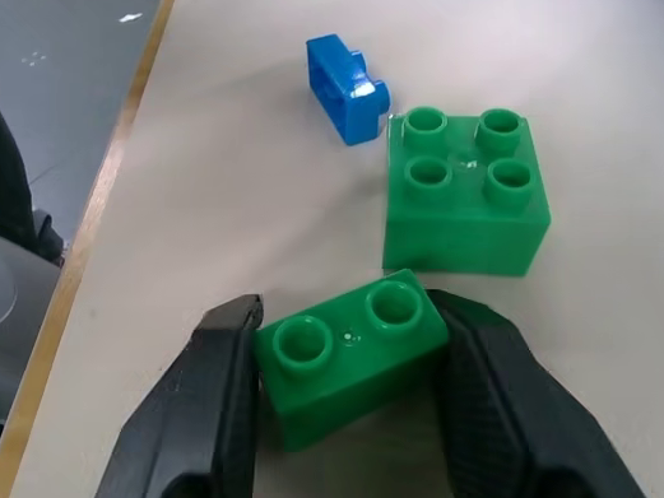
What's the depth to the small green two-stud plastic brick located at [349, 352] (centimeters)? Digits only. 8.0
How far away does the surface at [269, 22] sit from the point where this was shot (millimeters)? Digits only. 185
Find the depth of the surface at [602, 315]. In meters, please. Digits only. 0.104
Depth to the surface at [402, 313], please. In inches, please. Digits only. 3.3
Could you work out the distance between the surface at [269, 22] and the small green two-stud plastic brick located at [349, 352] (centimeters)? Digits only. 14.7
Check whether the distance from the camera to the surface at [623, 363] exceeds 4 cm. Yes
